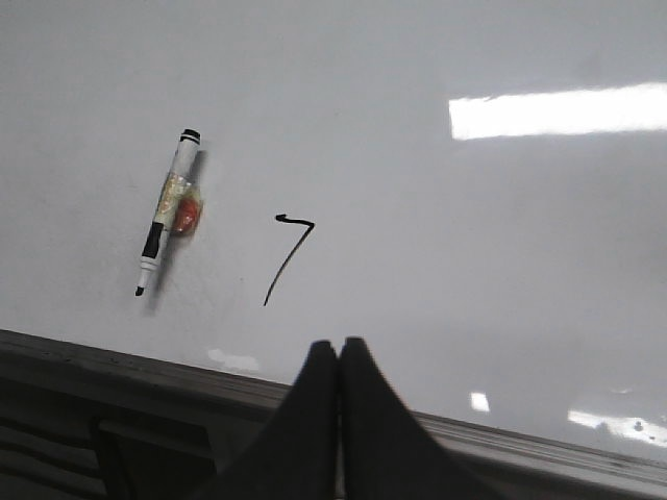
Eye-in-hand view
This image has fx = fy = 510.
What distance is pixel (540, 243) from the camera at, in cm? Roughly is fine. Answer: Close to 31 cm.
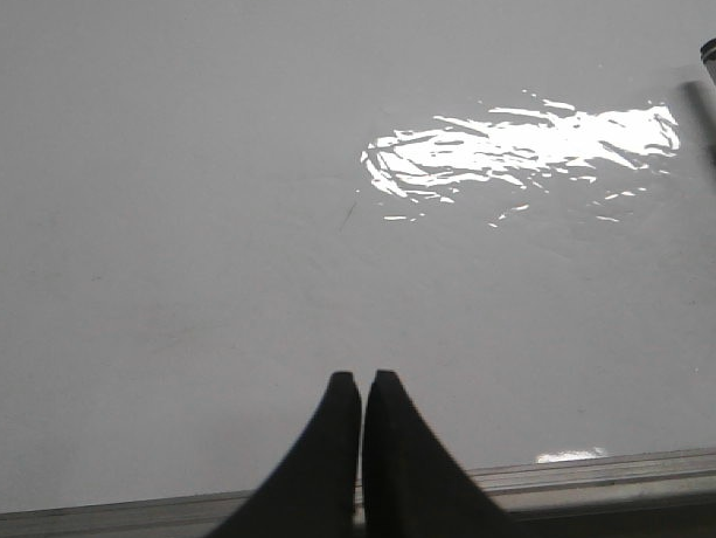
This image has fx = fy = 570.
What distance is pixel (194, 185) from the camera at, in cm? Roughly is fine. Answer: Close to 29 cm.
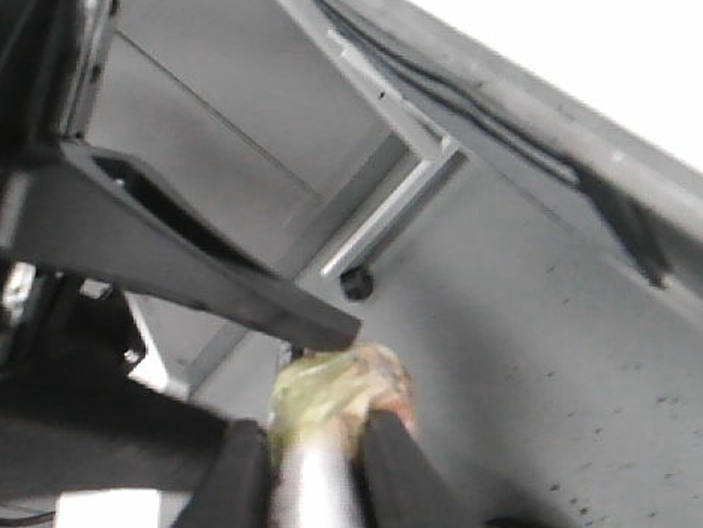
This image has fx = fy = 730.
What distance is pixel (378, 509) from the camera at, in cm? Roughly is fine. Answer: Close to 9 cm.
